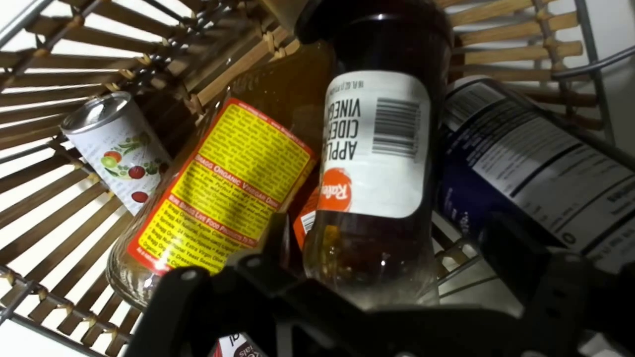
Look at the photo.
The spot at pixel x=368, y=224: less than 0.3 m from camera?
Yes.
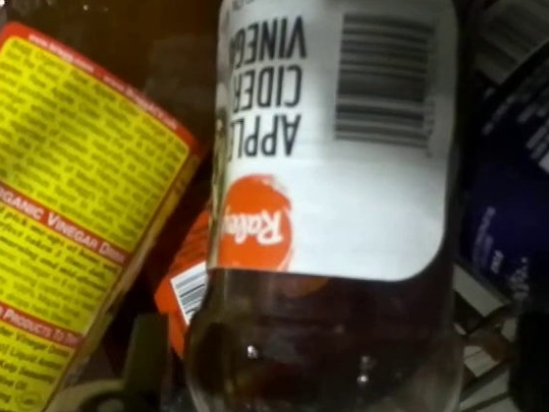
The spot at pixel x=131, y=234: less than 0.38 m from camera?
Yes.
